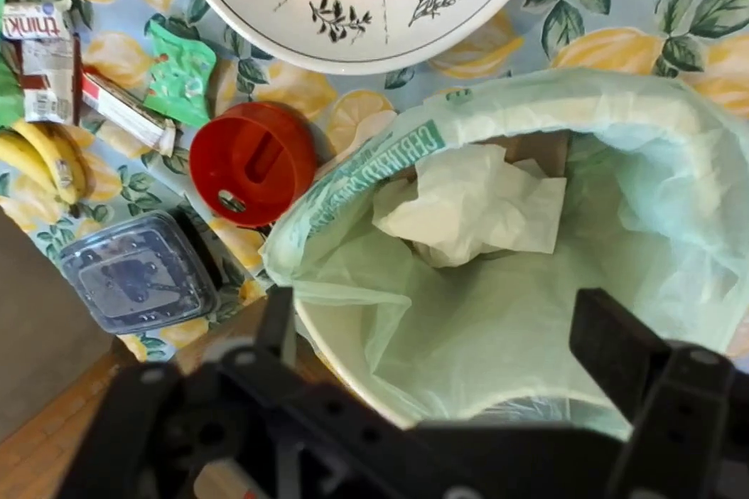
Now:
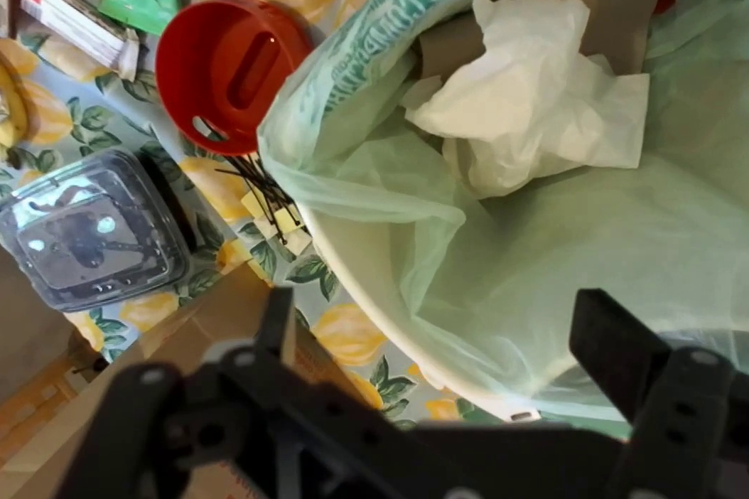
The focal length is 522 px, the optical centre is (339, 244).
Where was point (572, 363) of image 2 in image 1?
[477, 411]
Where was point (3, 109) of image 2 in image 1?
[68, 177]
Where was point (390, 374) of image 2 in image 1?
hidden
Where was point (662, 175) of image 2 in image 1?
[567, 263]
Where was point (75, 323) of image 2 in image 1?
[123, 339]
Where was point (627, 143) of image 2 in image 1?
[544, 234]
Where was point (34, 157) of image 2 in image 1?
[90, 209]
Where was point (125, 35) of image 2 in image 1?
[164, 124]
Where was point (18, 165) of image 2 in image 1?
[77, 215]
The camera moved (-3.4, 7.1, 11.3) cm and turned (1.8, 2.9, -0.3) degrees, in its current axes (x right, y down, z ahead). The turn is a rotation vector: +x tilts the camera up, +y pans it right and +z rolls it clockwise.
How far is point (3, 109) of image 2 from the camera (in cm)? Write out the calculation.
In image 1: (68, 177)
Lens distortion: small
Without the rotation = (68, 177) rotated by (-1.8, -2.9, 0.3) degrees = (35, 190)
Disparity in y = 190 − 109 = 81 px
Pixels from centre = 190 − 244 = -54 px
Depth = (focal length × move down − pixels from centre × move ahead) ÷ disparity = (522 × 7.1 − (-54) × 11.3) ÷ 81 = (3706.2 − (-610.2)) ÷ 81 = 4316.4 ÷ 81 = 53.3 cm
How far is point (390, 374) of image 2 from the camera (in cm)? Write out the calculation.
In image 1: hidden, so can't triangulate
Depth by eye ≈ 55.6 cm
